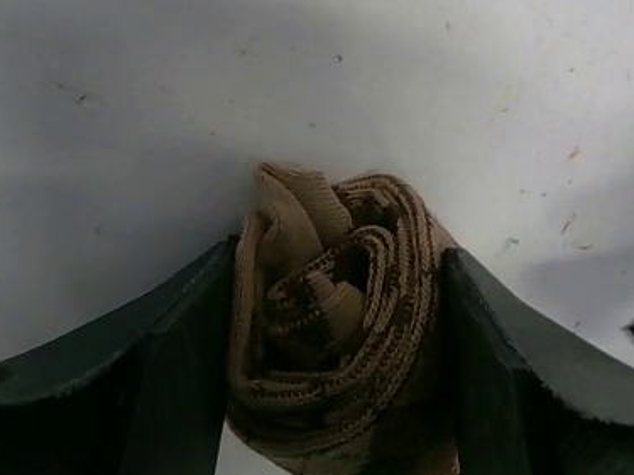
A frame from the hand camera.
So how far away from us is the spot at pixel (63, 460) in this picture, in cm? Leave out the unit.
6.8
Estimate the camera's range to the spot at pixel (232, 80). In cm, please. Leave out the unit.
14.3
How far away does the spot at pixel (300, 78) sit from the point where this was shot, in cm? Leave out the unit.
15.2
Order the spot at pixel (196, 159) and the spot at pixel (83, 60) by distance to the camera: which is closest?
spot at pixel (83, 60)
